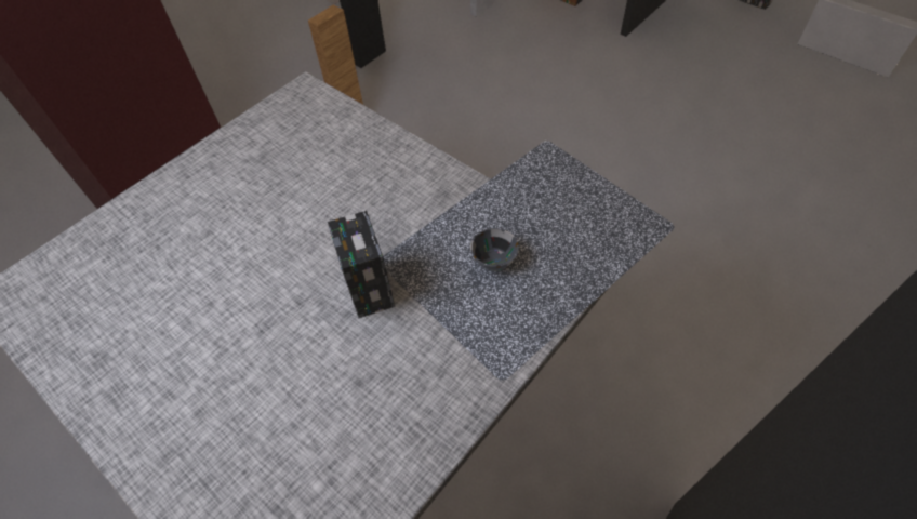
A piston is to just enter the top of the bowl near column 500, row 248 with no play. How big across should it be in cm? about 7.7 centimetres
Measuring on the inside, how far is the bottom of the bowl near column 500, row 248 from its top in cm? about 3.8 centimetres
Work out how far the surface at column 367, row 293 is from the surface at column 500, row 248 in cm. about 25.8 centimetres
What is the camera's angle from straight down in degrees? about 36 deg
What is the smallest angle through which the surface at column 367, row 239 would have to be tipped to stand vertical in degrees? about 90 deg
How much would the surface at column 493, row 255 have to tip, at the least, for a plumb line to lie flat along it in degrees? about 89 deg
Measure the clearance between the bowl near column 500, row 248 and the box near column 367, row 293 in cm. about 14.9 centimetres
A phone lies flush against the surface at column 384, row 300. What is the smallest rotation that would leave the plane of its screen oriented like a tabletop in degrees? about 90 deg
